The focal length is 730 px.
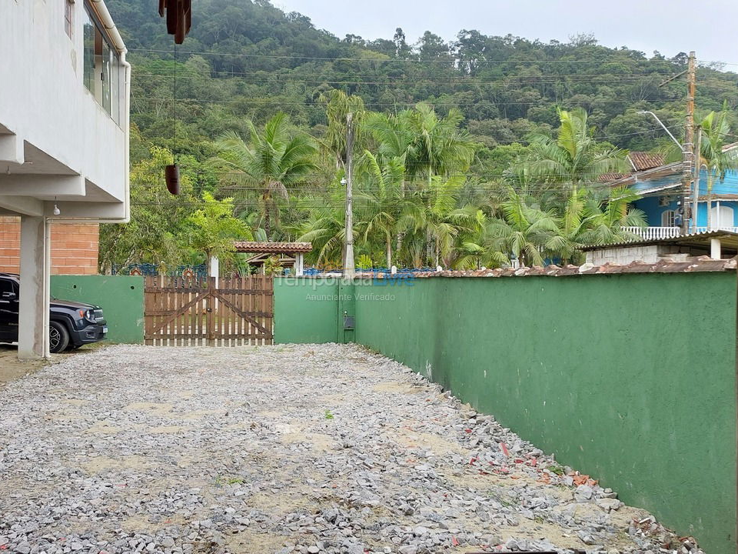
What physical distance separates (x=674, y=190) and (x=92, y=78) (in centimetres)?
2702

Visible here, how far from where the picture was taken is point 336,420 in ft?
29.6

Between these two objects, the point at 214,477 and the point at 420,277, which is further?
the point at 420,277

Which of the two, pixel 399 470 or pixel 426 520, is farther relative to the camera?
pixel 399 470

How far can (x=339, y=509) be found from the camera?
5.32 m

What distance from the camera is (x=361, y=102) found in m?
33.6

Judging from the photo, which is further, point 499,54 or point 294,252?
point 499,54

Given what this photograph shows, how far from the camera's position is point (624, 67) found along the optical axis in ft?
128

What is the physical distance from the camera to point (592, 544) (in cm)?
472

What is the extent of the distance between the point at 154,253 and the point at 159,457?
19618 mm

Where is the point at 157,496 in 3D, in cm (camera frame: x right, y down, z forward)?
(-163, 169, 563)

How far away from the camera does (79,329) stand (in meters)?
16.5

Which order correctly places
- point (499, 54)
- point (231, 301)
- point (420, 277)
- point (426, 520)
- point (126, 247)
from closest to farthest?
1. point (426, 520)
2. point (420, 277)
3. point (231, 301)
4. point (126, 247)
5. point (499, 54)

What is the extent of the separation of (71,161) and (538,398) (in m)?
7.43

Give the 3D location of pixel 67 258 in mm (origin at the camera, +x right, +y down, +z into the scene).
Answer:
(-7798, -467, 18762)

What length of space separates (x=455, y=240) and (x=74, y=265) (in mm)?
15250

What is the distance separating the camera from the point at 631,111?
118 feet

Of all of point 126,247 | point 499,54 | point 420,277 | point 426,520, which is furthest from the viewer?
point 499,54

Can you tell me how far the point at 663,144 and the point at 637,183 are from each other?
3.57 m

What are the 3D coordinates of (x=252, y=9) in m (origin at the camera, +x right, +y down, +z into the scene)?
(-7.46, -17.09, 46.78)

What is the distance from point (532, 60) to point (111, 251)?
1144 inches

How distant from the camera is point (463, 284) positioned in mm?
10000

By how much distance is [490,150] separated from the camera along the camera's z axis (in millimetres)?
40039
